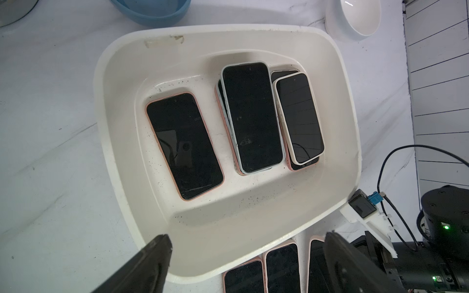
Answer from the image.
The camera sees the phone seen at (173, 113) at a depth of 25 centimeters.
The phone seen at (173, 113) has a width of 7 centimeters.
